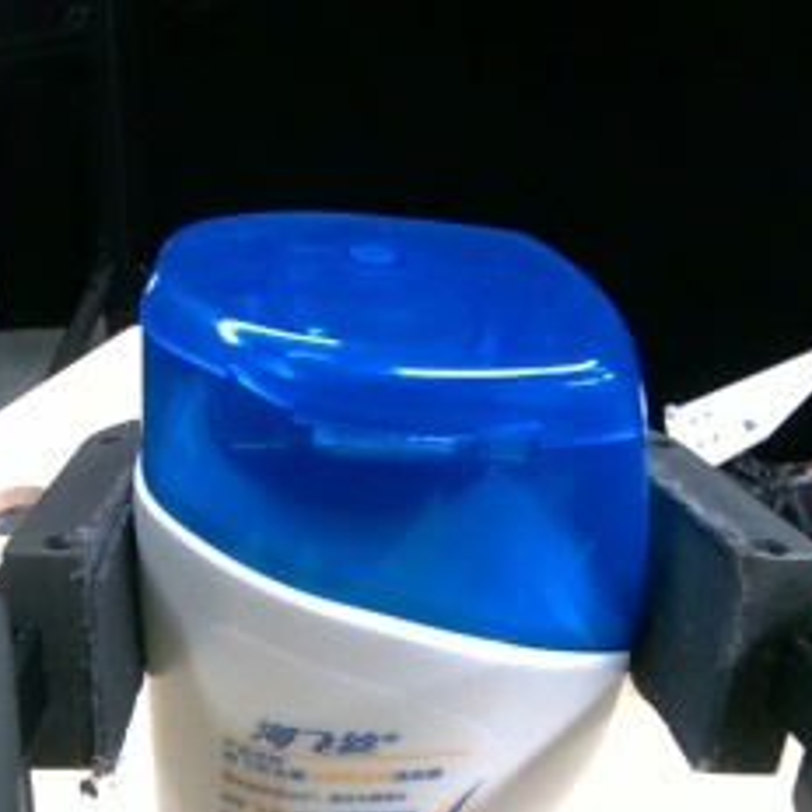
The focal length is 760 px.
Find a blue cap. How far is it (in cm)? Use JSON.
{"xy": [397, 428], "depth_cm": 6.5}
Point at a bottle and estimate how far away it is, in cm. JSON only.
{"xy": [393, 481], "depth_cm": 6.6}
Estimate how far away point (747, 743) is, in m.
0.074
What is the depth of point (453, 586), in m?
0.070
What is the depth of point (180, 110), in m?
0.951
